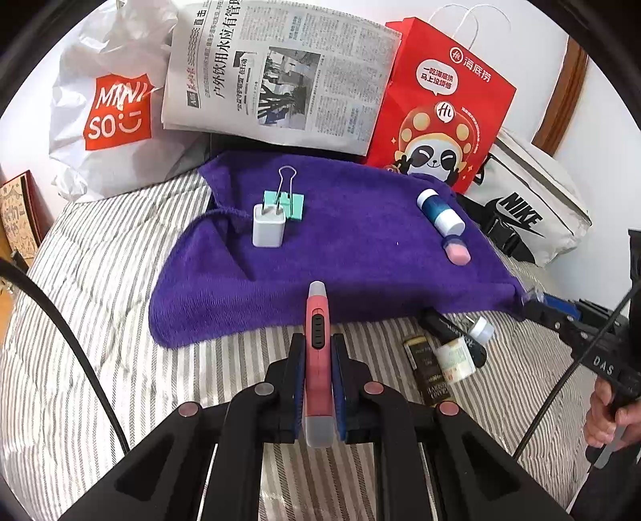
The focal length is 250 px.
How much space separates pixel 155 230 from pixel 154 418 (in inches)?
6.98

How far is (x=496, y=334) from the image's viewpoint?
214 mm

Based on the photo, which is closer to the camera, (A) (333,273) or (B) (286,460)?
(B) (286,460)

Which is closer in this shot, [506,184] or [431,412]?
[431,412]

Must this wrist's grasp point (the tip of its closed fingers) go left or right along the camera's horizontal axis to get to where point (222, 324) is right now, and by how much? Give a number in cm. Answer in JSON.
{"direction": "left", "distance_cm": 6.1}

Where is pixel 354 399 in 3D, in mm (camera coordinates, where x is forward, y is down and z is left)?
(73, 40, -13)

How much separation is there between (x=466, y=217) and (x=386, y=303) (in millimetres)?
231

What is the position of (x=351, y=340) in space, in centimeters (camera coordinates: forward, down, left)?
(17.8, 4.6, -2.6)

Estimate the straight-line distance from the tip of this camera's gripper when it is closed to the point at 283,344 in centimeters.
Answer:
4.3

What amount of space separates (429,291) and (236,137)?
0.280 meters

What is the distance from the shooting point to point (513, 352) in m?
0.203

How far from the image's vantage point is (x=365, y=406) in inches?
2.86

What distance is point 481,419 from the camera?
15.0 centimetres

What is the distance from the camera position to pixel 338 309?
17.3 centimetres

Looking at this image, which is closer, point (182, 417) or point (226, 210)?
point (182, 417)

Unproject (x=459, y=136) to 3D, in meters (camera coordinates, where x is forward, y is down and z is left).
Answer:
(0.288, -0.222, -0.224)

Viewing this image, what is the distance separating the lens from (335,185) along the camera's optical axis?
0.995 feet

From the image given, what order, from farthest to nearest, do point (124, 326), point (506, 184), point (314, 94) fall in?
point (506, 184), point (314, 94), point (124, 326)

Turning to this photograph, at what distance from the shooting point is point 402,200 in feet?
1.081

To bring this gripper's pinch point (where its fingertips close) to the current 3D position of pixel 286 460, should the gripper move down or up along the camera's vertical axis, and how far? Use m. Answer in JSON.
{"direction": "down", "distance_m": 0.073}

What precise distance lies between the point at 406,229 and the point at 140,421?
1.061 ft

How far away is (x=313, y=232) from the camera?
0.241 metres

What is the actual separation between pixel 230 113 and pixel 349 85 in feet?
0.487

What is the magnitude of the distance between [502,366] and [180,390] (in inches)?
11.39

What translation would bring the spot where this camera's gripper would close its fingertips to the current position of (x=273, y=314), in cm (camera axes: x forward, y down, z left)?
(3.2, -1.0, 2.8)

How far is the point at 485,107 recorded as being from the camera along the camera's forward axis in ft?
0.814

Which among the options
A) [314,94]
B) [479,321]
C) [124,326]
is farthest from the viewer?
[314,94]
